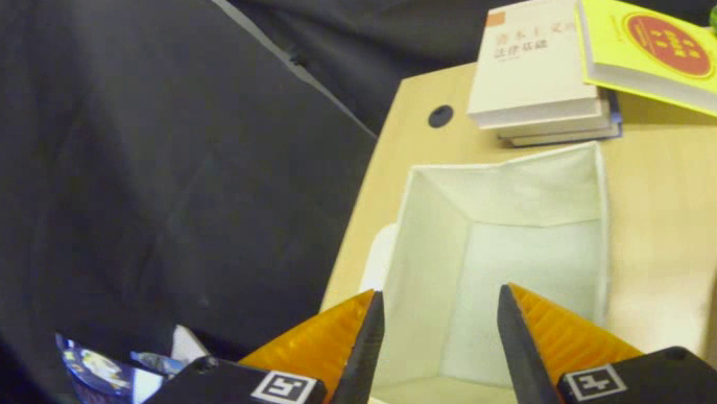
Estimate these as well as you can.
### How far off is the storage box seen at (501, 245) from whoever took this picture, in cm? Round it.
40 cm.

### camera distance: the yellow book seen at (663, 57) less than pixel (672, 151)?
Yes.

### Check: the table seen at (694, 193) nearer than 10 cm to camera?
No.

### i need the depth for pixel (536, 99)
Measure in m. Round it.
0.32 m.

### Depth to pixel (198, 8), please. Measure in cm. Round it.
66 cm.

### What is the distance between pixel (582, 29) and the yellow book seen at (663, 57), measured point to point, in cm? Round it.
12 cm.

